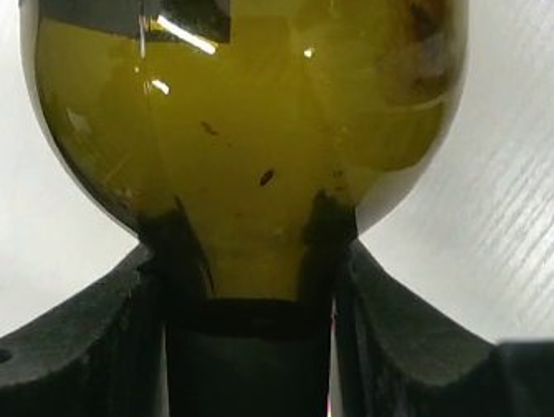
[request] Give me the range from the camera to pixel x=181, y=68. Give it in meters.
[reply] That's 0.083m.
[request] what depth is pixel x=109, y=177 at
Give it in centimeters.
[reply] About 9.5cm.
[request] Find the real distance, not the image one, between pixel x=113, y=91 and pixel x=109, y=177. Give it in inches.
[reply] Best guess: 0.6in.
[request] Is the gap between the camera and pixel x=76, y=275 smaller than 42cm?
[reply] yes
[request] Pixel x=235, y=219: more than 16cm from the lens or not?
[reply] no
